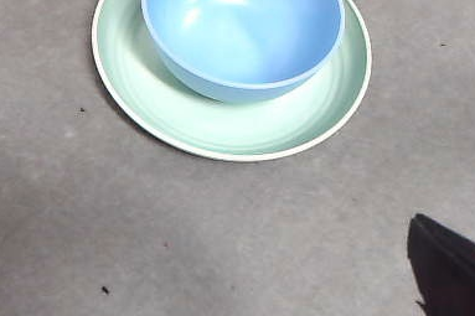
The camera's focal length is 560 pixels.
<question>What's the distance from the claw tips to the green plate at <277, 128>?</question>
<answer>roughly 26.9 cm</answer>
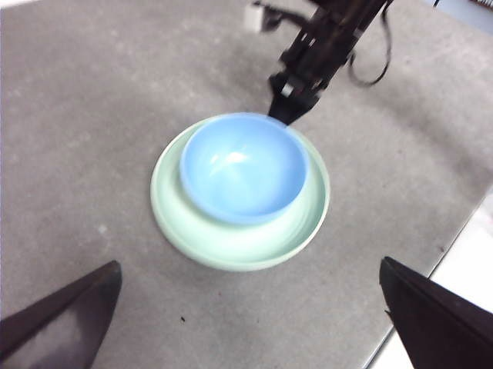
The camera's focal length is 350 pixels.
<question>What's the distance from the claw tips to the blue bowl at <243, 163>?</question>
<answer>roughly 34.5 cm</answer>
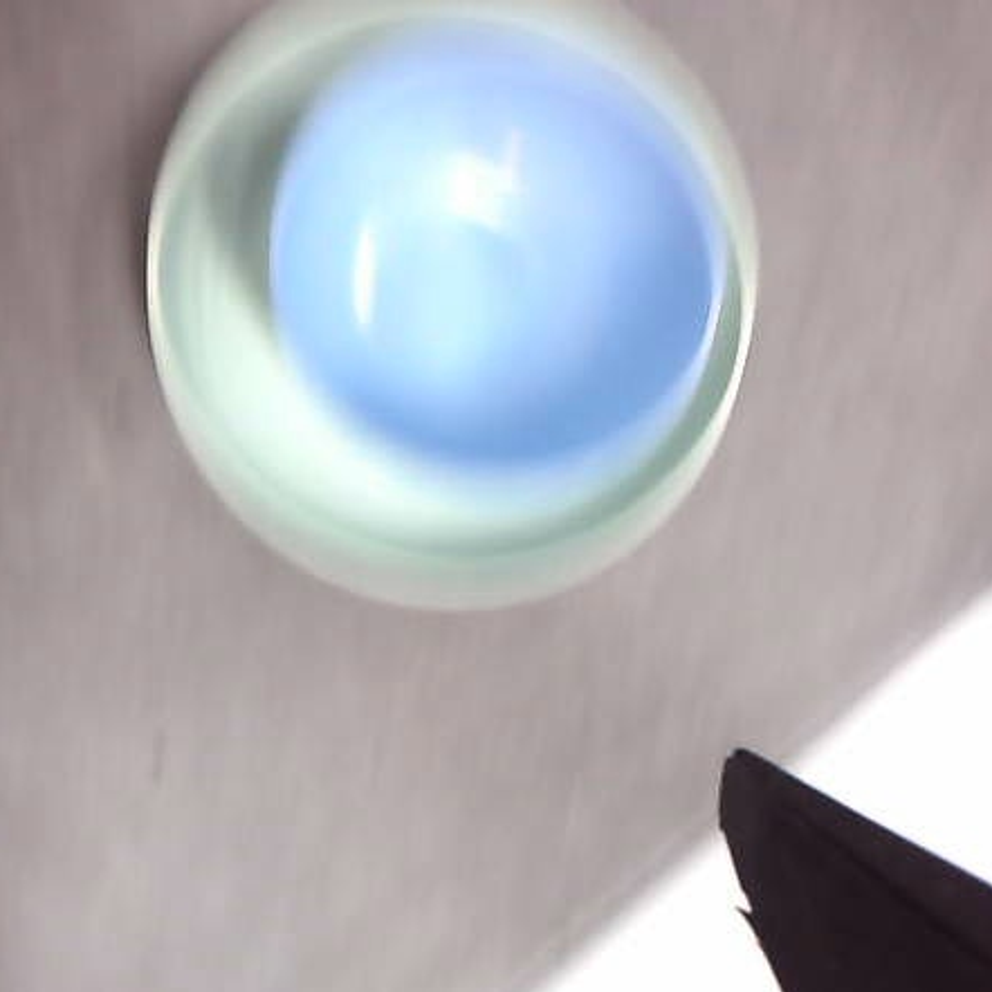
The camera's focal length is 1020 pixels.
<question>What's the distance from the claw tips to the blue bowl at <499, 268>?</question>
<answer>roughly 26.4 cm</answer>
